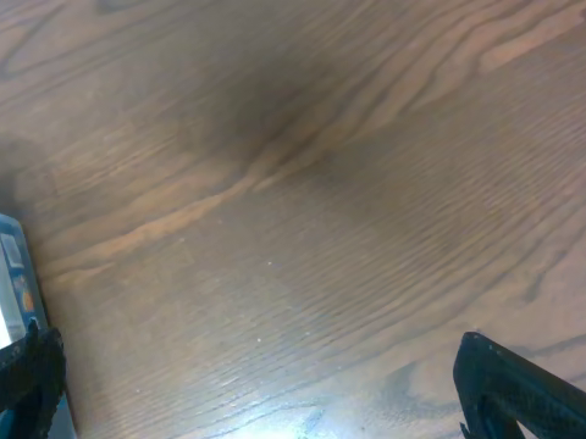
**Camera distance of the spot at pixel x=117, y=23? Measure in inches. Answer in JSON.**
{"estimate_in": 15.3}

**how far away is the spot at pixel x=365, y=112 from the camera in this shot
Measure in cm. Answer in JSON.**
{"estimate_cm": 35.5}

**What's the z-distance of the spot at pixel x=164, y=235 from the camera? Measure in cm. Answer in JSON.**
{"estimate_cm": 34.2}

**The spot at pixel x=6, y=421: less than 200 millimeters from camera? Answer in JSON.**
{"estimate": true}

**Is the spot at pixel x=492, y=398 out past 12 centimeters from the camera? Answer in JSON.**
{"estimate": false}

